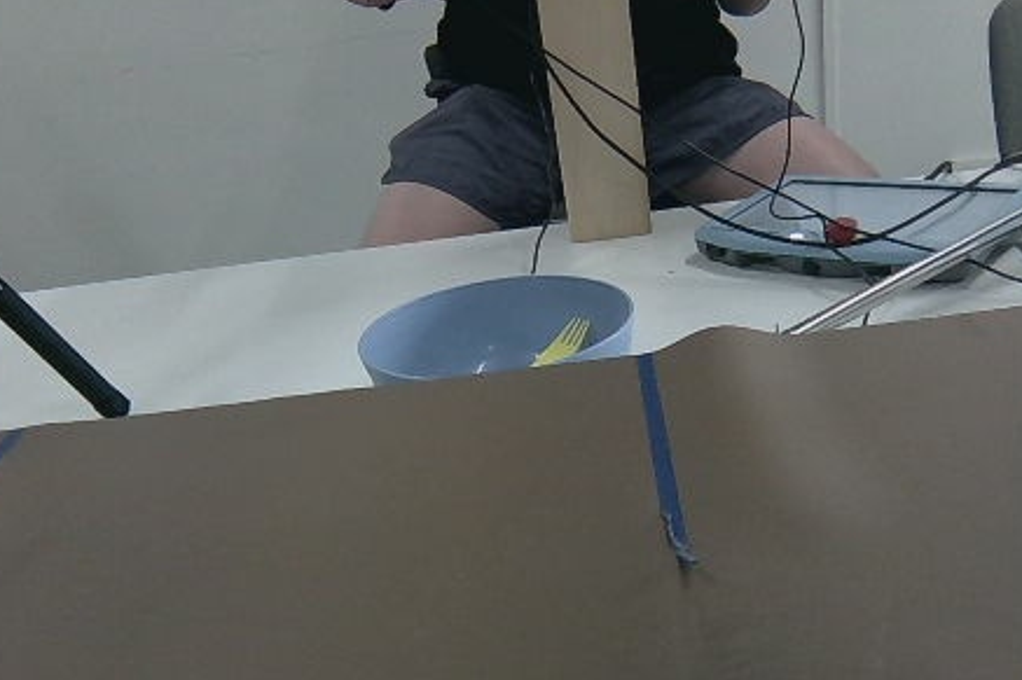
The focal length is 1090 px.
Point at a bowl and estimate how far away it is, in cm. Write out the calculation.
Pixel: (485, 325)
Endpoints: (359, 343), (631, 307)
Span in the image = √((631 - 359)² + (343 - 307)²) = 274 px
Physical span ≈ 19.4 cm
Distance from the camera = focal length × physical span / span in the image = 1090 × 19.4 / 274 = 77.2 cm
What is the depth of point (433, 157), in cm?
140.3
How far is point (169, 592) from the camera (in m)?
0.50
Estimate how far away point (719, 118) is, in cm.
141.6
